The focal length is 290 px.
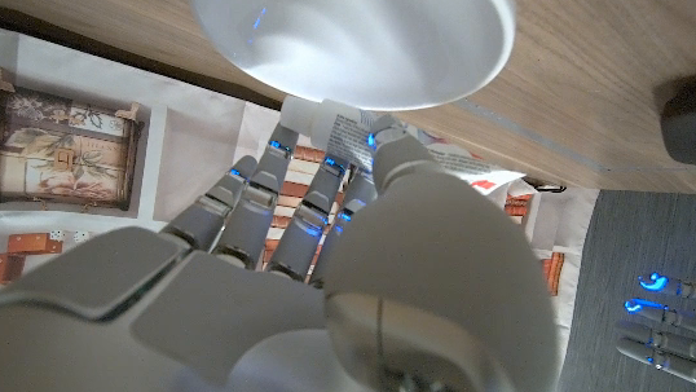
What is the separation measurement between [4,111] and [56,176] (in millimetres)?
74

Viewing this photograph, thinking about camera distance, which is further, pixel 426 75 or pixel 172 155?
pixel 172 155

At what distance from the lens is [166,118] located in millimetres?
361

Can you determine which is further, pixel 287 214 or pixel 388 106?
pixel 287 214

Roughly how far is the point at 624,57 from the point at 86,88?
1.671 ft

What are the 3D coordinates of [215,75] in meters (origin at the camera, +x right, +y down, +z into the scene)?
(-0.183, -0.153, 0.380)

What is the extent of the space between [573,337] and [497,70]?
6.458ft

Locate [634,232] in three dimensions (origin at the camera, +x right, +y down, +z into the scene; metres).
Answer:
(1.324, 0.159, 1.483)

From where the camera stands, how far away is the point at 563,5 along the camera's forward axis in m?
0.181

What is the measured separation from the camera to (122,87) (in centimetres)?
33.2

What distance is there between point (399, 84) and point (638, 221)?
1844 millimetres

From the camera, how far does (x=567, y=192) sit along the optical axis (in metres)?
0.842

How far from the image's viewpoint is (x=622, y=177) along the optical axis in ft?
1.835

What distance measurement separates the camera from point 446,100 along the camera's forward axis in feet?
0.556

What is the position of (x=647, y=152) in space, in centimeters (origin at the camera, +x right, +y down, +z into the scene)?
(37.8, -5.1, 40.9)

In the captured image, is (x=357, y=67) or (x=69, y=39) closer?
(x=357, y=67)

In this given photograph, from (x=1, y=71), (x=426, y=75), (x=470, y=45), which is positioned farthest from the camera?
(x=1, y=71)

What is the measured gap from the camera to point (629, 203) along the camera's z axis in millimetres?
1501

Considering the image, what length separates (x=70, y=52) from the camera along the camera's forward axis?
29.8cm

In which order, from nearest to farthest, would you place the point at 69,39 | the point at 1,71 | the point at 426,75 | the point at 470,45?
the point at 470,45 → the point at 426,75 → the point at 1,71 → the point at 69,39

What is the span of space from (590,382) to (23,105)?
2.210 meters

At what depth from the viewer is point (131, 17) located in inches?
10.23

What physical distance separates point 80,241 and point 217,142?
20.6cm
